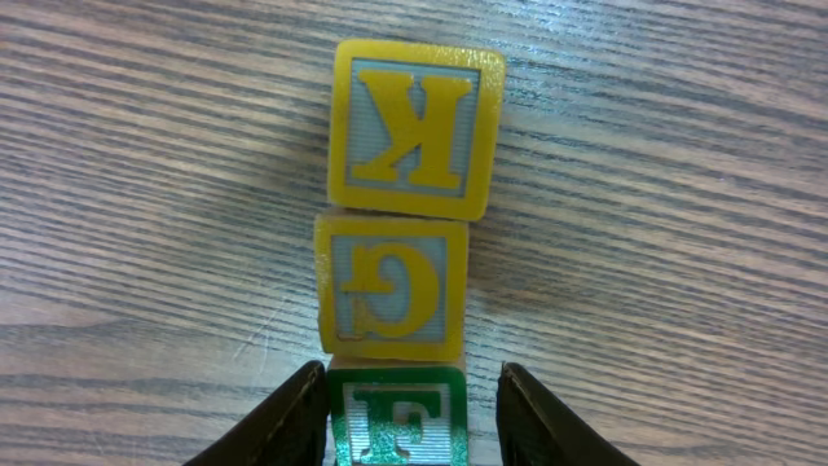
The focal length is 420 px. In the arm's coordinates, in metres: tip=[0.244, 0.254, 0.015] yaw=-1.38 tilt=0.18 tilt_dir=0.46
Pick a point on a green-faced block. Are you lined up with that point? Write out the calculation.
Green-faced block: at (397, 405)
Spot straight below the gripper: (409, 385)
Gap right in the picture ≈ -0.002 m
Gap up in the picture ≈ 0.000 m
Picture right, in the arm's axes = (cos(yaw), sin(yaw)) = (cos(-1.38), sin(-1.38)) = (0.190, -0.982)
Picture up, in the arm's axes = (-sin(yaw), cos(yaw)) = (0.982, 0.190)
Move = gap right × picture right + gap up × picture up = -0.002 × (0.190, -0.982) + 0.000 × (0.982, 0.190) = (0.000, 0.002) m
Goal = tip + move = (0.244, 0.254) + (0.000, 0.002) = (0.244, 0.256) m
Length of the move = √(0.000² + 0.002²) = 0.002 m
Lined up (within 0.02 m)? 0.002 < 0.02, so yes
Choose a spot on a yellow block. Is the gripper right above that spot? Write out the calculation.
Yellow block: at (390, 258)
Spot straight below the gripper: (409, 385)
Gap right in the picture ≈ -0.004 m
Gap up in the picture ≈ 0.032 m
Picture right, in the arm's axes = (cos(yaw), sin(yaw)) = (cos(-1.38), sin(-1.38)) = (0.190, -0.982)
Picture up, in the arm's axes = (-sin(yaw), cos(yaw)) = (0.982, 0.190)
Move = gap right × picture right + gap up × picture up = -0.004 × (0.190, -0.982) + 0.032 × (0.982, 0.190) = (0.031, 0.010) m
Goal = tip + move = (0.244, 0.254) + (0.031, 0.010) = (0.275, 0.264) m
Length of the move = √(0.031² + 0.010²) = 0.033 m
Lined up (within 0.02 m)? 0.033 ≥ 0.02, so no
